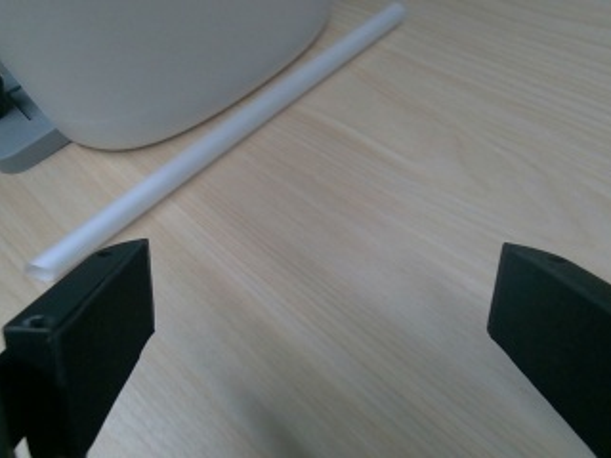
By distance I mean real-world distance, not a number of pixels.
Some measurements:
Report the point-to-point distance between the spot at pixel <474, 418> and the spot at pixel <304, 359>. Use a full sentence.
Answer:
The estimated distance from the spot at pixel <304, 359> to the spot at pixel <474, 418> is 53 mm.
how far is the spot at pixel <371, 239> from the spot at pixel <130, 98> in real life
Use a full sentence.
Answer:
The actual distance between the spot at pixel <130, 98> and the spot at pixel <371, 239> is close to 116 mm.
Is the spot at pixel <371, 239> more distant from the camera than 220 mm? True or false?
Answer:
False
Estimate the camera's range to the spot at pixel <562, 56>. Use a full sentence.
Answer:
From the lens, the spot at pixel <562, 56> is about 215 mm away.
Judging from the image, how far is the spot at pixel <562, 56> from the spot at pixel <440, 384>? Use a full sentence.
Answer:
The spot at pixel <440, 384> lies at a distance from the spot at pixel <562, 56> of about 181 mm.
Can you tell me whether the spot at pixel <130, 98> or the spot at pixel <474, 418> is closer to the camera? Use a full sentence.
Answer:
The spot at pixel <130, 98> and the spot at pixel <474, 418> differ in depth, and the closer of them is the spot at pixel <474, 418>.
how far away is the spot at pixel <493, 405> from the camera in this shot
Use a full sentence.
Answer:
Along the camera's viewing axis, the spot at pixel <493, 405> is 128 mm out.
